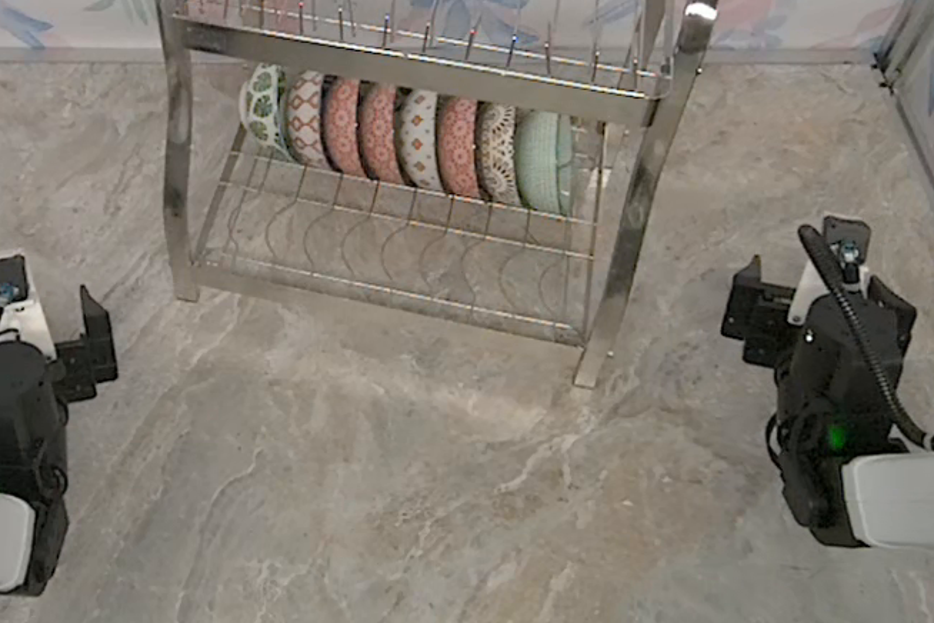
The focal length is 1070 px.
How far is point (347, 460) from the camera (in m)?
0.925
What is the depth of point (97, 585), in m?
0.858
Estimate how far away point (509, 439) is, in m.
0.942
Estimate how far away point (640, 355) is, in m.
0.996
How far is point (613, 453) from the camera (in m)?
0.934
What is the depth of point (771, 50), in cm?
127.4
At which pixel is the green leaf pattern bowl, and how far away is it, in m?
(263, 105), 1.026 m
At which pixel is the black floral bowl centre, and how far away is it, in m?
(340, 107), 1.021 m
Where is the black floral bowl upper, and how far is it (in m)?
(456, 132), 1.001 m
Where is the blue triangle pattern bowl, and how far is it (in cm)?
(307, 130), 102.6 cm
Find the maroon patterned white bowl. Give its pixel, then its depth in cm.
(497, 120), 100.7 cm
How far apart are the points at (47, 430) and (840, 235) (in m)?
0.600
